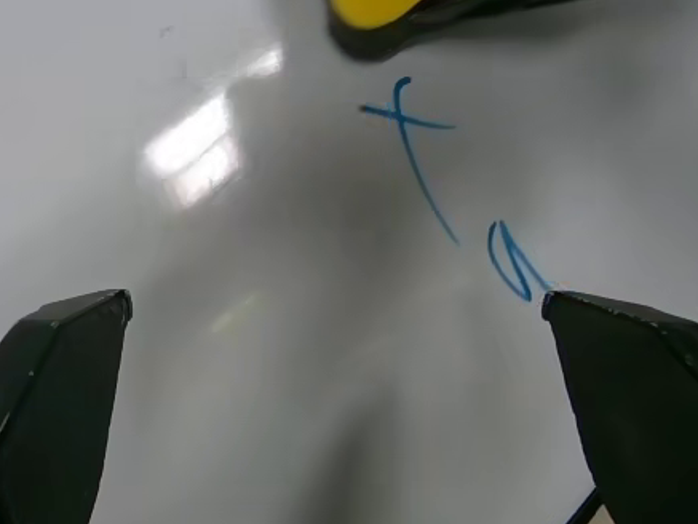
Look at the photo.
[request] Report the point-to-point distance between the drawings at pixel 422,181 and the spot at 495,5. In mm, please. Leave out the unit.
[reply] 49
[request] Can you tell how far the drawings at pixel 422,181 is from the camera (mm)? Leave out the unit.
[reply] 170
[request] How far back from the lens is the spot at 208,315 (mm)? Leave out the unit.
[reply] 145
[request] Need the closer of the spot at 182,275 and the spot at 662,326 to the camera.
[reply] spot at 662,326
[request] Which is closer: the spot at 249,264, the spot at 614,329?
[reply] spot at 614,329
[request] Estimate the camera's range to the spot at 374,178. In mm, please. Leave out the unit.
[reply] 165
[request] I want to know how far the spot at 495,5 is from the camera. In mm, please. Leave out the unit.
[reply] 135
